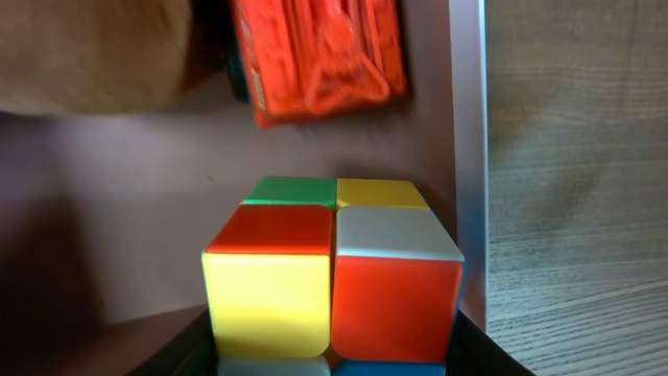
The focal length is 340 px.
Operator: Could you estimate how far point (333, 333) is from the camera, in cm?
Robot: 7.2 cm.
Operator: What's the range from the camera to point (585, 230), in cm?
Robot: 22.1 cm.
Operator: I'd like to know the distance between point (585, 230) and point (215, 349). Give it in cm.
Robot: 24.2 cm.
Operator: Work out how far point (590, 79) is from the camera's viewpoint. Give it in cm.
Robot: 20.4 cm.
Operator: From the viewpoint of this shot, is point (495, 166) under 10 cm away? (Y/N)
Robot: N.
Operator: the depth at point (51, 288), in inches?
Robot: 6.0 in.
